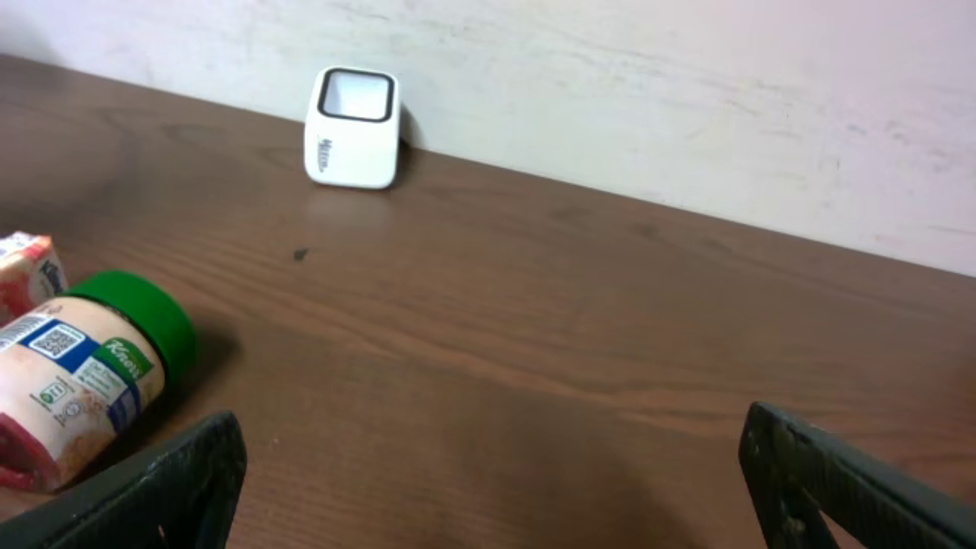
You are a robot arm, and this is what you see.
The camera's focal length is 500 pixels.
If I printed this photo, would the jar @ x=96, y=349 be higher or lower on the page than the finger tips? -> higher
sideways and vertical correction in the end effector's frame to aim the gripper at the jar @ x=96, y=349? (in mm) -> left by 167, down by 46
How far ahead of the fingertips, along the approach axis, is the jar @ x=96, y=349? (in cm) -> 10.4
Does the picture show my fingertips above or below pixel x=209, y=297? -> below
